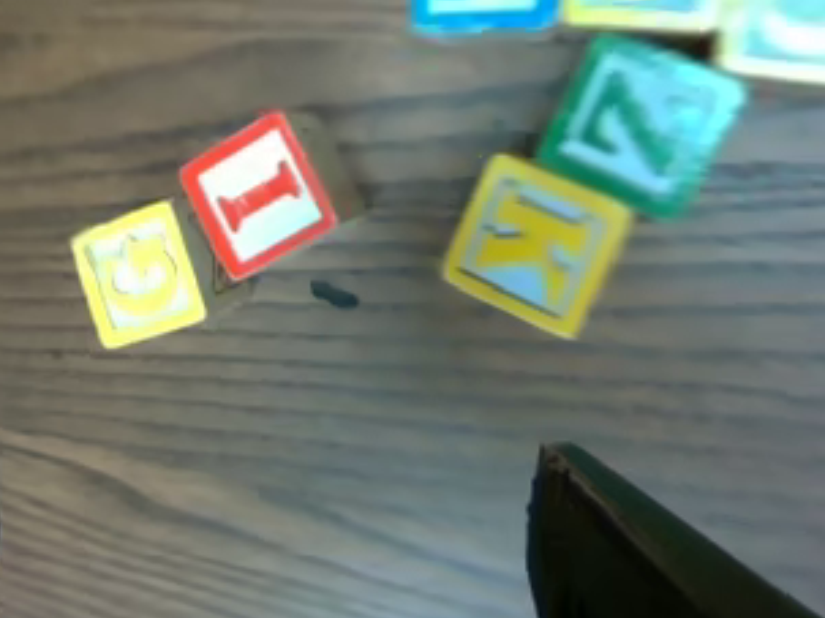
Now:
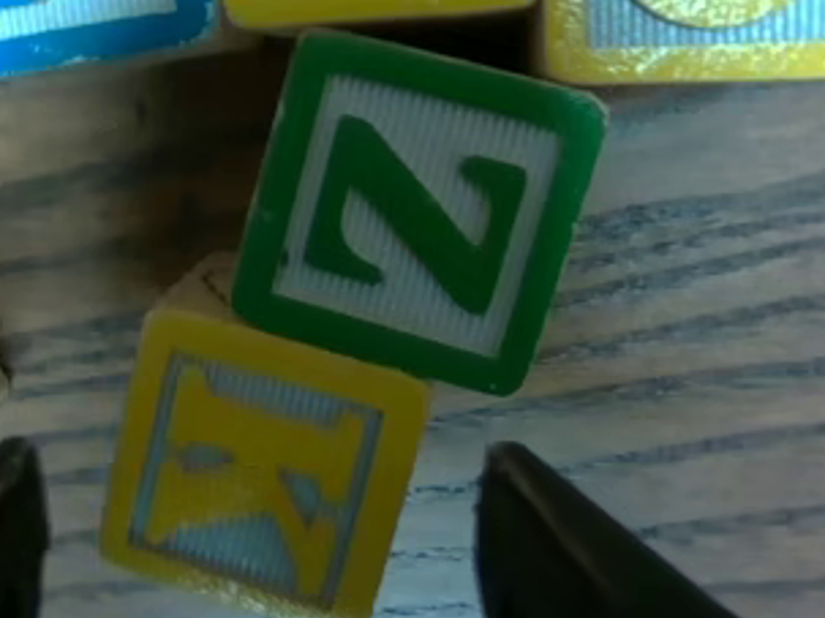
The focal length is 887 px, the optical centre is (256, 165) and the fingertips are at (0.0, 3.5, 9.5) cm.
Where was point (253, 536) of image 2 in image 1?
[526, 276]
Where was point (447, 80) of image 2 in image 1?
[667, 60]
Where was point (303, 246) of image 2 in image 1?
[578, 131]
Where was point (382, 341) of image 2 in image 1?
[609, 184]
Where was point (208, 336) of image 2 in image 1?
[521, 170]
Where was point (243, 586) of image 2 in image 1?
[515, 301]
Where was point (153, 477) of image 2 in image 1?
[477, 240]
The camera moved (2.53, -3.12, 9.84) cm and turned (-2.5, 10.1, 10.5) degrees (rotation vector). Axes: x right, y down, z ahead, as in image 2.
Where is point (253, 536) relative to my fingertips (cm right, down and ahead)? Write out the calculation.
Match in image 1: (526, 276)
Lens distortion: small
With the camera's turn undone = (526, 276) rotated by (2.5, -10.1, -10.5) degrees = (374, 199)
Shift in y = 199 - 536 = -337 px
Pixels from centre = 199 - 165 = 34 px
Depth = (focal length · move down - pixels from centre · move ahead) / shift = (887 · (-3.12) - 34 · 9.84) / (-337) = (-2767.44 - 334.56) / (-337) = -3102 / (-337) = 9.2 cm
Right of the camera = (x - centre x) · depth / focal length = (253 - 256) · 9.2 / 887 = 0.0 cm
Down from the camera = (y - centre y) · depth / focal length = (536 - 165) · 9.2 / 887 = 3.8 cm
Offset = (right, down, depth) - fingertips = (0.0, 3.8, 9.2) - (0.0, 3.5, 9.5) = (0.0, 0.3, -0.3) cm
Between the fingers? yes
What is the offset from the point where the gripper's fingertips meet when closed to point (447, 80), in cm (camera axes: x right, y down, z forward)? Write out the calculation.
Match in image 1: (667, 60)
Lens distortion: small
With the camera's turn undone = (667, 60) rotated by (2.5, -10.1, -10.5) degrees = (465, -28)
Shift in y = -28 - 80 = -108 px
Pixels from centre = -28 - 165 = -193 px
Depth = (focal length · move down - pixels from centre · move ahead) / shift = (887 · (-3.12) - (-193) · 9.84) / (-108) = (-2767.44 - (-1899.12)) / (-108) = -868.32 / (-108) = 8.0 cm
Right of the camera = (x - centre x) · depth / focal length = (447 - 256) · 8.0 / 887 = 1.7 cm
Down from the camera = (y - centre y) · depth / focal length = (80 - 165) · 8.0 / 887 = -0.8 cm
Offset = (right, down, depth) - fingertips = (1.7, -0.8, 8.0) - (0.0, 3.5, 9.5) = (1.7, -4.3, -1.5) cm
Between the fingers? no
